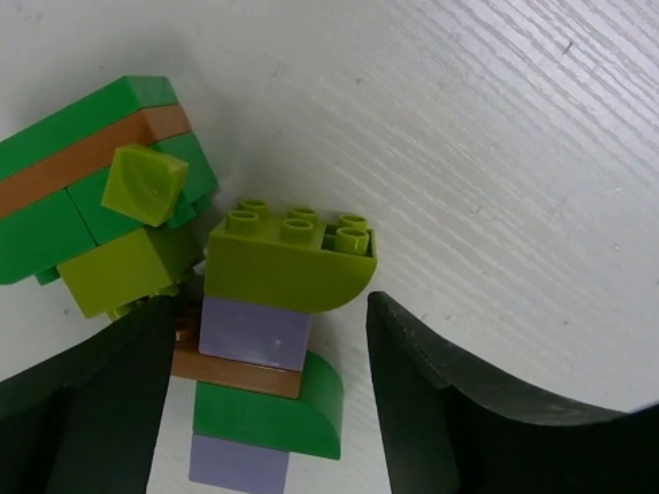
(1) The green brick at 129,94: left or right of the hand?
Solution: left
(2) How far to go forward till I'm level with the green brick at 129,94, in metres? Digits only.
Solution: 0.039
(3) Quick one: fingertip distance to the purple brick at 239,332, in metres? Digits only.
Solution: 0.015
